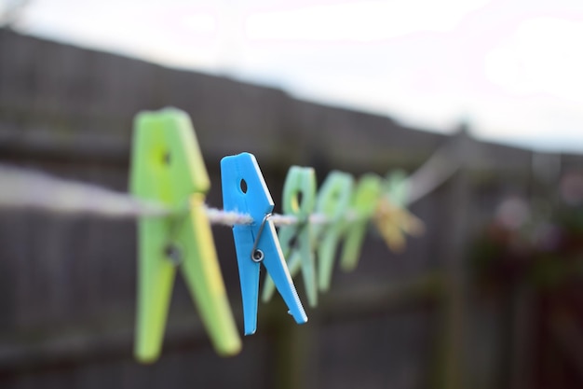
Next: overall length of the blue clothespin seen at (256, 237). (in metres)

0.07

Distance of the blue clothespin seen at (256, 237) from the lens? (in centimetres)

36

